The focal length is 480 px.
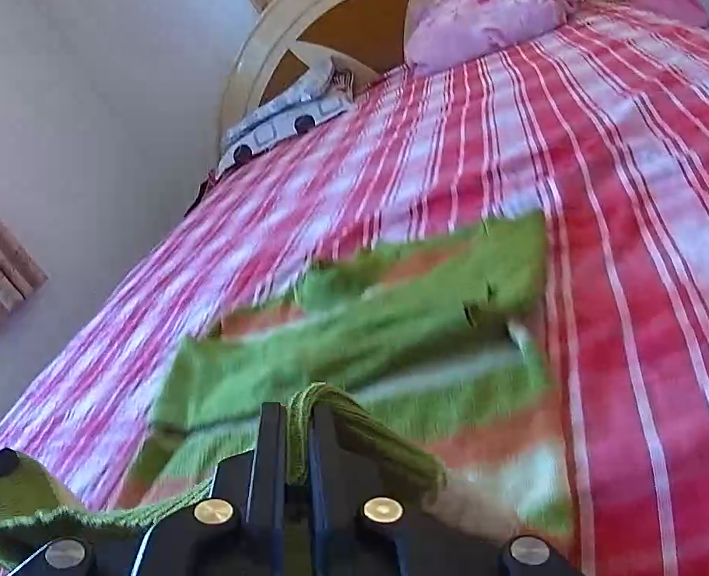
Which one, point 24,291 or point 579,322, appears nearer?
point 579,322

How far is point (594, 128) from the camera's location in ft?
1.78

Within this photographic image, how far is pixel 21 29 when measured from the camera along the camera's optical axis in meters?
1.80

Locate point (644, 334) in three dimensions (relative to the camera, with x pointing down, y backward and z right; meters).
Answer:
(0.029, -0.271, 0.192)

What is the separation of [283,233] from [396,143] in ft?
1.01

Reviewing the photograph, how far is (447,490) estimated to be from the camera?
0.15 m

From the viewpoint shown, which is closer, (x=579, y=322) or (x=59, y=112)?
(x=579, y=322)

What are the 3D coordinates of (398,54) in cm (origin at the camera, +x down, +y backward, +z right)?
(-92.4, -174.5, 20.0)

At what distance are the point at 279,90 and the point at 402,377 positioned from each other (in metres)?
1.87

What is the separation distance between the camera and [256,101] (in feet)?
6.54

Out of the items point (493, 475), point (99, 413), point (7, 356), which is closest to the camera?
point (493, 475)

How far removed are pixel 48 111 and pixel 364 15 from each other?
1.58 metres

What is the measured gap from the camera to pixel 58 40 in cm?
201.3

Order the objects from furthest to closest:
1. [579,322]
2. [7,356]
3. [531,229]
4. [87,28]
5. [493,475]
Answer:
1. [87,28]
2. [7,356]
3. [531,229]
4. [579,322]
5. [493,475]

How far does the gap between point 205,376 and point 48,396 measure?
1.728ft

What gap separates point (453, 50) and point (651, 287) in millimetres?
1240

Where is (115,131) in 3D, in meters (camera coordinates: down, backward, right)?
(-0.866, -2.262, -1.273)

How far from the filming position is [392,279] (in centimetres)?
50.0

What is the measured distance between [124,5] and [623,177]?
2.36 meters

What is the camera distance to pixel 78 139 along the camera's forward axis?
2.02 metres

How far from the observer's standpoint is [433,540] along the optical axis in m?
0.07

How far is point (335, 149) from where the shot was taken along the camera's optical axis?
3.889ft

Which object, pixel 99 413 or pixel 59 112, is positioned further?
pixel 59 112
